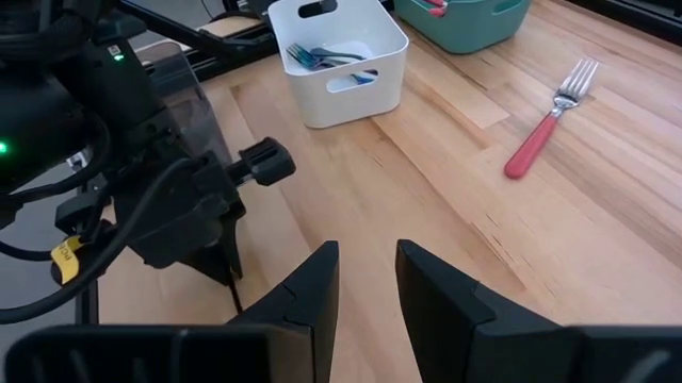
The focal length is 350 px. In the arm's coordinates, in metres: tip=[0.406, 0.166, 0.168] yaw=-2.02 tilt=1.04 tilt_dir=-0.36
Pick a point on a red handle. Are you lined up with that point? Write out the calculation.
Red handle: at (519, 164)
Spot straight below the gripper: (391, 373)
Offset right in the picture ≈ 0.145 m
Offset up in the picture ≈ 0.184 m
Picture right, in the arm's axes = (cos(yaw), sin(yaw)) = (cos(-2.02), sin(-2.02)) = (-0.434, -0.901)
Picture up, in the arm's axes = (-sin(yaw), cos(yaw)) = (0.901, -0.434)
Move = offset right * picture right + offset up * picture up = 0.145 * (-0.434, -0.901) + 0.184 * (0.901, -0.434) = (0.103, -0.211) m
New position = tip + move = (0.406, 0.166) + (0.103, -0.211) = (0.509, -0.045) m
Length of the move = sqrt(0.103^2 + (-0.211)^2) = 0.235 m
Lined up (within 0.02 m)? 0.235 >= 0.02, so no
